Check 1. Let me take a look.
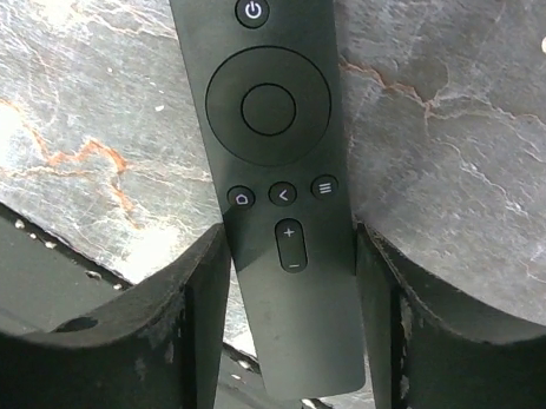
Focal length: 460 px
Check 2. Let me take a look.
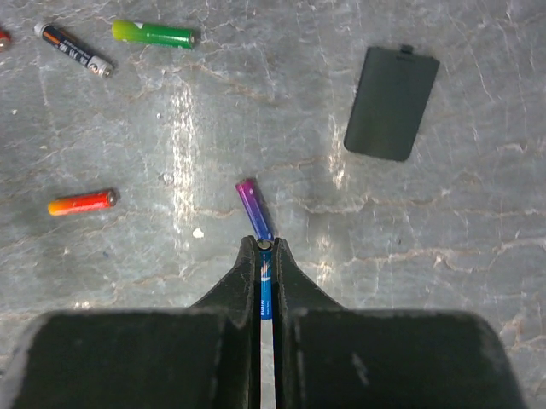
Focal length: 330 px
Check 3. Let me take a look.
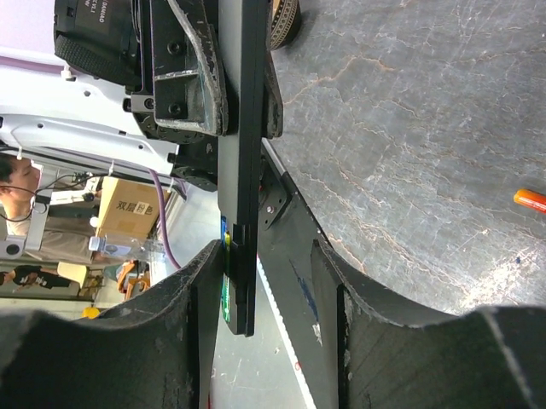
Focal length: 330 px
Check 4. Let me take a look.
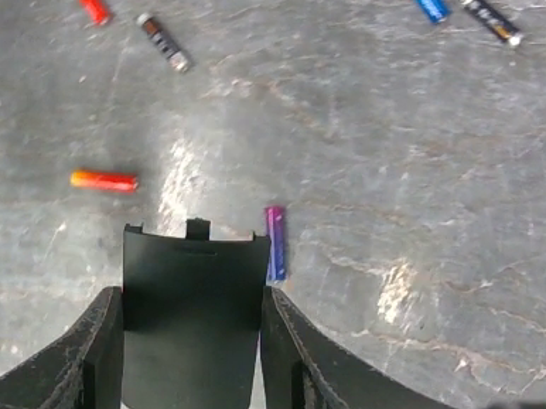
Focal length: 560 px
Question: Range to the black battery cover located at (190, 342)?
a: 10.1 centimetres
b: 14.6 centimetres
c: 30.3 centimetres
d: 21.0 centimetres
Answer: b

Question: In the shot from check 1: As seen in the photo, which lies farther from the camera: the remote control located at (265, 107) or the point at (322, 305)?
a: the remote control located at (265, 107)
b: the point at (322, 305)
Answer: b

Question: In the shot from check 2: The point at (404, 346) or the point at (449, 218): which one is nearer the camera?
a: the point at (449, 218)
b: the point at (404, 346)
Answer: b

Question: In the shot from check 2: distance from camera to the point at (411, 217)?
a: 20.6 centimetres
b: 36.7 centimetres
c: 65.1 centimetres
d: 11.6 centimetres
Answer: a

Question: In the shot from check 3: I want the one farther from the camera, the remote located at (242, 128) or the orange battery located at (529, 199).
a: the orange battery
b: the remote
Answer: a

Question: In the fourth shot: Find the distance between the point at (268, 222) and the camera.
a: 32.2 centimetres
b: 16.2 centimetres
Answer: a

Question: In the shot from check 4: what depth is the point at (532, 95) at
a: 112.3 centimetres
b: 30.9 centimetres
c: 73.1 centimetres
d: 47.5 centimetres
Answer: b

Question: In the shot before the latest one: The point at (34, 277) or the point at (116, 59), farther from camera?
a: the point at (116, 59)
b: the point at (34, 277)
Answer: b

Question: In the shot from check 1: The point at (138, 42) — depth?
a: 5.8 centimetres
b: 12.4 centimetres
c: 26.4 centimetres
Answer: b

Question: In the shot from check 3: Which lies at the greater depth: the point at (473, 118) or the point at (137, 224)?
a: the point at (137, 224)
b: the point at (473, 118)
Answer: a

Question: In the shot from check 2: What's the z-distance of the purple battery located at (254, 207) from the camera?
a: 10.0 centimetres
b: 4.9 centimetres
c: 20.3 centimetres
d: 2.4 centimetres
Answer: c

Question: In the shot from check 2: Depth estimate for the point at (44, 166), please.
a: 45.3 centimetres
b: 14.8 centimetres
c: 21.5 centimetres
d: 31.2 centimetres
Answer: c

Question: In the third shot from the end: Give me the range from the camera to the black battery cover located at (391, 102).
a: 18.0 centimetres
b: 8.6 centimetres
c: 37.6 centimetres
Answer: a

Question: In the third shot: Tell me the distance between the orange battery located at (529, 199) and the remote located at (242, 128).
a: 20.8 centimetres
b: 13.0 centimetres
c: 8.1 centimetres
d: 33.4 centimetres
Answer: a

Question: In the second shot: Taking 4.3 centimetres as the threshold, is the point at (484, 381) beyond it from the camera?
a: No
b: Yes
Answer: a

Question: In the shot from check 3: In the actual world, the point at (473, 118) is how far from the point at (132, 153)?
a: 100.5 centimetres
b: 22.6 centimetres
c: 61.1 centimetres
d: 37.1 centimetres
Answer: d

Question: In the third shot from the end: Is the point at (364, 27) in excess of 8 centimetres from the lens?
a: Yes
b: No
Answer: a

